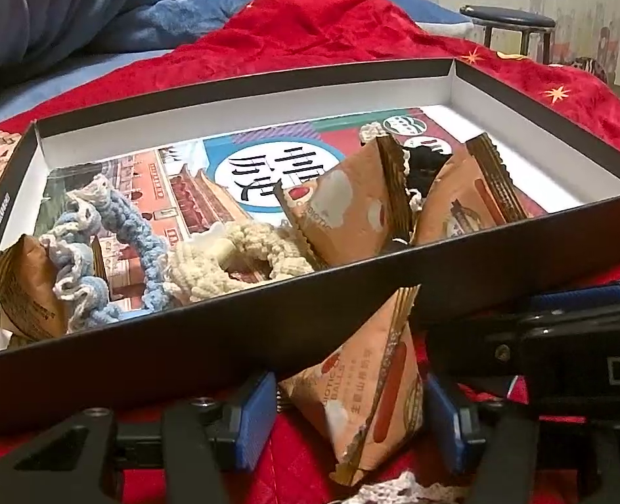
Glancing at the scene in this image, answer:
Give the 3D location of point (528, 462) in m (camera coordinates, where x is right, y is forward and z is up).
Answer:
(0.037, 0.072, -0.036)

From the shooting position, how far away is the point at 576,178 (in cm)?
25.8

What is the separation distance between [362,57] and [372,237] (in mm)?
349

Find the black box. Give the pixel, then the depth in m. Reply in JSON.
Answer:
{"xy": [224, 349], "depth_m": 0.152}

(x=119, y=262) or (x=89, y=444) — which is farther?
(x=119, y=262)

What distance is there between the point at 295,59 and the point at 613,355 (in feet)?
1.525

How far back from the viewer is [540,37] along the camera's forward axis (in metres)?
1.458

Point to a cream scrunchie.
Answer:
(224, 264)

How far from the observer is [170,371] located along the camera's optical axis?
150 millimetres

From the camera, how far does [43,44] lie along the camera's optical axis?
51.2 centimetres

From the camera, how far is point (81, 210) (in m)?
0.156

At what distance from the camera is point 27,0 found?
42.7 centimetres

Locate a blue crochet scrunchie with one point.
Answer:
(106, 244)

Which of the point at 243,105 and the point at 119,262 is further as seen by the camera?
the point at 243,105

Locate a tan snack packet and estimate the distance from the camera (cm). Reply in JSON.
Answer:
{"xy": [372, 395], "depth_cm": 12.7}

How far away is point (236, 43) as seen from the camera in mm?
528

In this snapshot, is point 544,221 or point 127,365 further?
point 544,221

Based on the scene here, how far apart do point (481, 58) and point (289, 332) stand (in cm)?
43.4

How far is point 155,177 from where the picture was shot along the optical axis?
0.893 feet

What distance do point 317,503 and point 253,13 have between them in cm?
56.2

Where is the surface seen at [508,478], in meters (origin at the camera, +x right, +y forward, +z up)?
(0.031, 0.068, -0.036)
